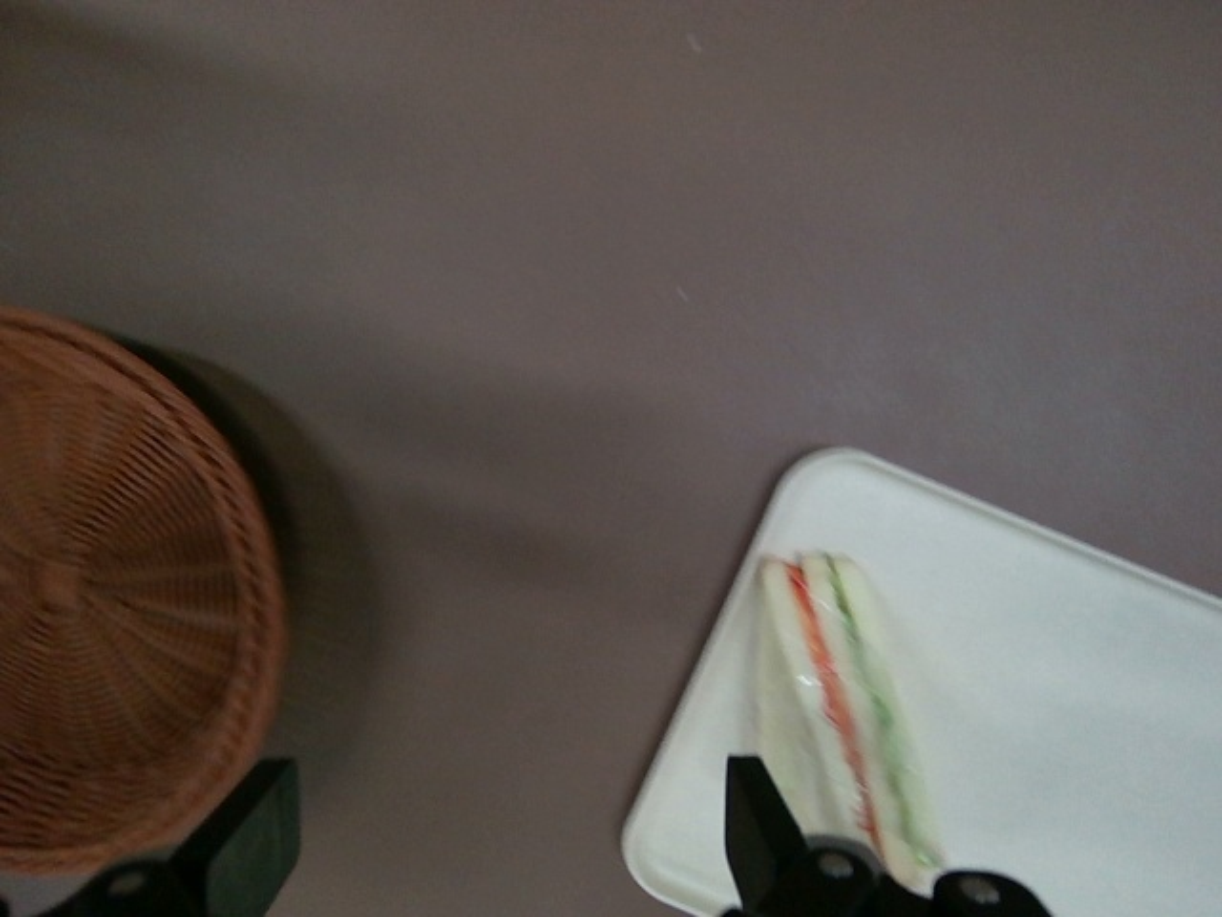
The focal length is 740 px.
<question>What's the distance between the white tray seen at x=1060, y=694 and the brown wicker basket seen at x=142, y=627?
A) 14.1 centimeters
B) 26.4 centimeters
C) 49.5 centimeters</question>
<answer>C</answer>
